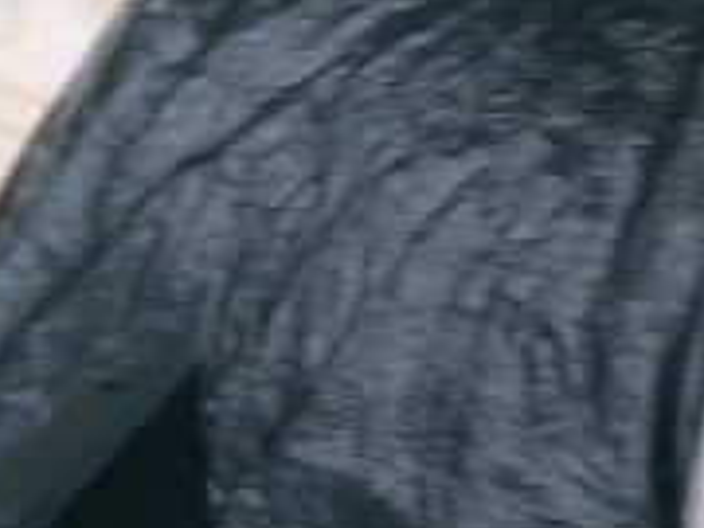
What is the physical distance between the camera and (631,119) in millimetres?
147

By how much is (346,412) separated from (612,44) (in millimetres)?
85

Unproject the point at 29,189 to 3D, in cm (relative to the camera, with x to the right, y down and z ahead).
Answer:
(-5.4, -1.2, 15.6)

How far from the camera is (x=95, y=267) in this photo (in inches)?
5.76

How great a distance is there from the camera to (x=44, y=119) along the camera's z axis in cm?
16.4

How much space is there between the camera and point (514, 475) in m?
0.117

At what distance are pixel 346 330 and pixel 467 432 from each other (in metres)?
0.026

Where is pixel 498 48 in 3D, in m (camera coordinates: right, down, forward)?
(0.028, -0.040, 0.160)

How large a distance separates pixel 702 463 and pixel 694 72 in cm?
7.4

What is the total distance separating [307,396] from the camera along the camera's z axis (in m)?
0.130

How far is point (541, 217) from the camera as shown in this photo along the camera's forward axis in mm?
139

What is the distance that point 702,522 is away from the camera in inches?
4.29

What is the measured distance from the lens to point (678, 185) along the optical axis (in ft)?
0.454

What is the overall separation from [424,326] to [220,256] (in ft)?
0.119

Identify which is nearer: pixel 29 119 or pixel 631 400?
pixel 631 400

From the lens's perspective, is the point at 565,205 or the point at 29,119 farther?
the point at 29,119

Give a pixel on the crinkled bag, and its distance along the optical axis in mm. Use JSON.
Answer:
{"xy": [424, 310], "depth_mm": 134}

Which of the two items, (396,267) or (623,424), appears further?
(396,267)
